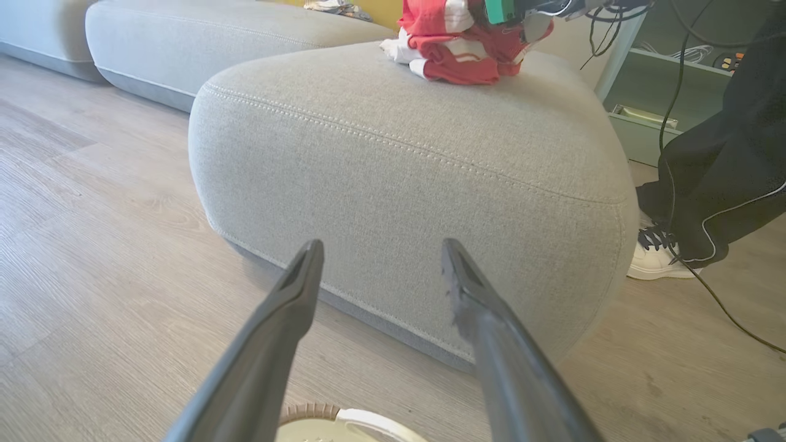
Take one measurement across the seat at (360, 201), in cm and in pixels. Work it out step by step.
Actual size ≈ 53.4 cm
Edge pixels: (197, 191), (637, 220)
Size in pixels = √((637 − 197)² + (220 − 191)²) = 441 px
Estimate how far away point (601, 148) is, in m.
0.298
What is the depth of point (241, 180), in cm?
38.0
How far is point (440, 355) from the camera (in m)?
0.390
